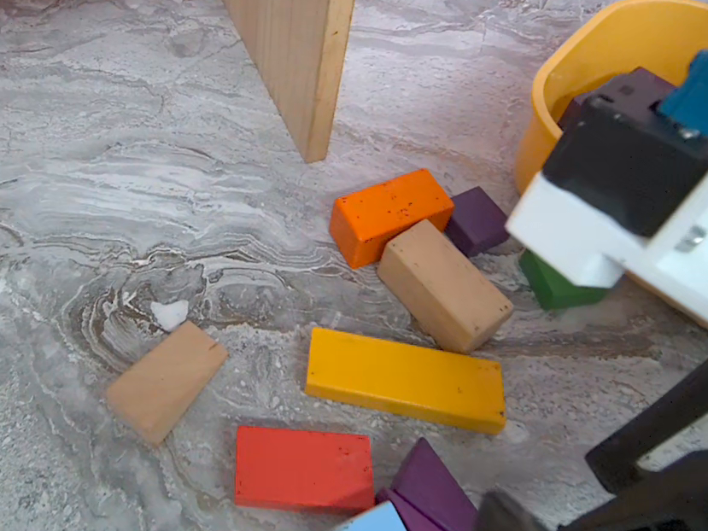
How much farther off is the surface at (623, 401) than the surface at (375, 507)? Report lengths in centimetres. 7.9
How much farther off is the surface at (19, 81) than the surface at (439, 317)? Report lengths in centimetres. 5.9
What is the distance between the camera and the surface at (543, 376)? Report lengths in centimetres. 33.3
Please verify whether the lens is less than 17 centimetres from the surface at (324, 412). no
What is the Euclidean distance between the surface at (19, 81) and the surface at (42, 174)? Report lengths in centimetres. 9.4
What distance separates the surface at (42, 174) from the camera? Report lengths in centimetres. 33.8
